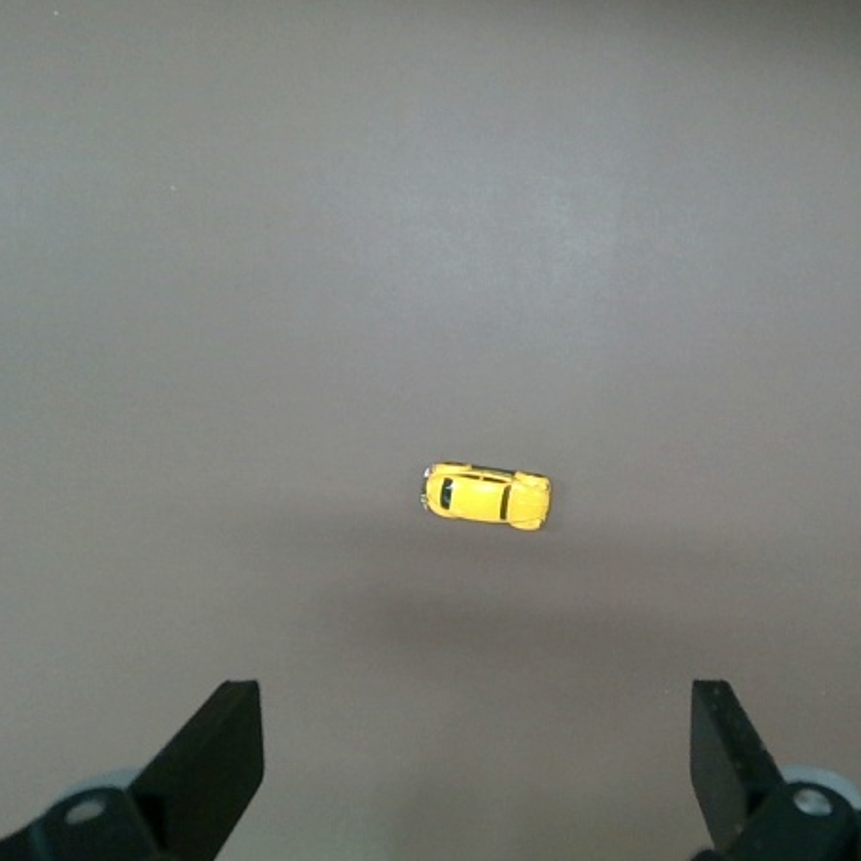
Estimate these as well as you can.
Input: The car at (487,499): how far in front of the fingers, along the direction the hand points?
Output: 440 millimeters
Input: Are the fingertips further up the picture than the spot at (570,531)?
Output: no
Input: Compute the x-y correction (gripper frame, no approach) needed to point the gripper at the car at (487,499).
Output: left by 21 millimeters / down by 44 millimeters
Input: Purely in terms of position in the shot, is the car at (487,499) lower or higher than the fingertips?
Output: higher
